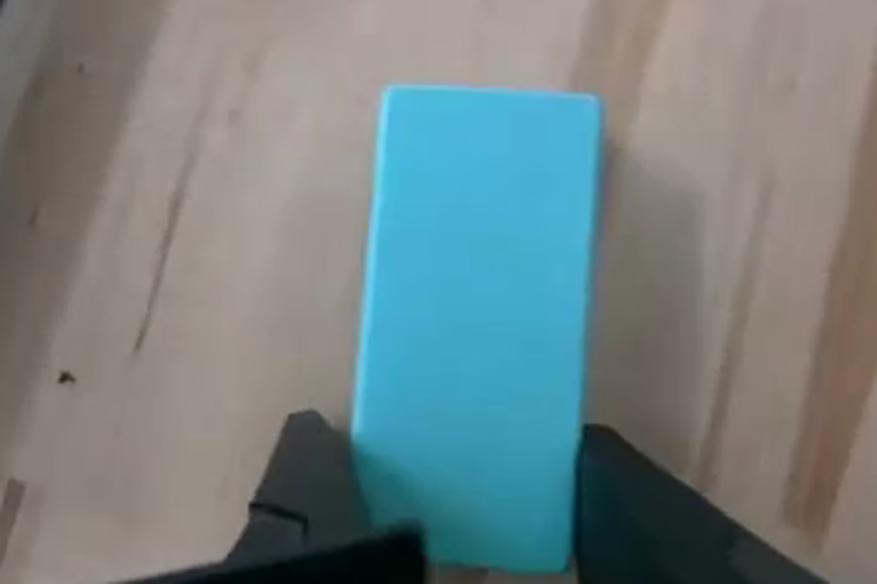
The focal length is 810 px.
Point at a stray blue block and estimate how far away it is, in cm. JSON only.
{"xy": [487, 159], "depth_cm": 9.3}
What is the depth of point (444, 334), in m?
0.092
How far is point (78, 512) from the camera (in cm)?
10.8
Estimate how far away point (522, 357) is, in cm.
9.2
